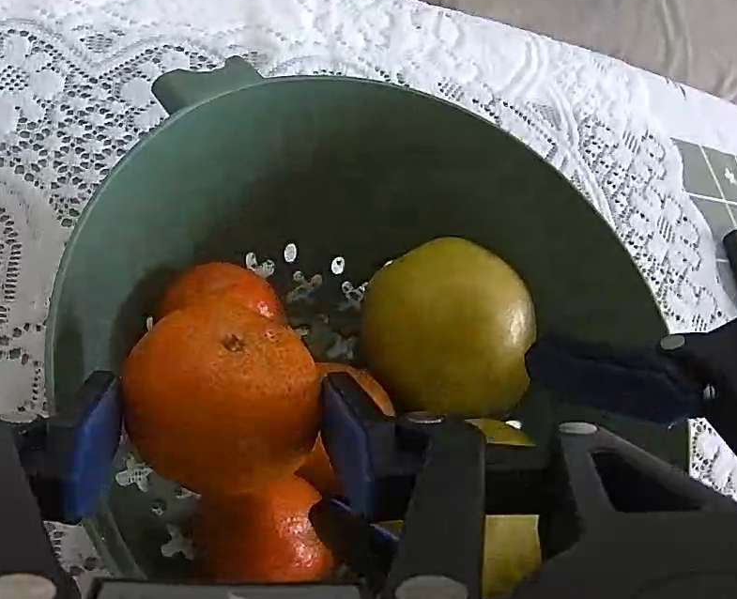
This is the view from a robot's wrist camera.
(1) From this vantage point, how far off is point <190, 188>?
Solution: 0.209m, roughly.
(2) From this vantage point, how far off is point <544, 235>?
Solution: 0.251m, roughly.
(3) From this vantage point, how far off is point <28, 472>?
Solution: 0.092m, roughly.
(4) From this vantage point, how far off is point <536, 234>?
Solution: 0.252m, roughly.
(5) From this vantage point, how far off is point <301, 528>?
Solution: 0.191m, roughly.
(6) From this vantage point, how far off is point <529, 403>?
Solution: 0.258m, roughly.
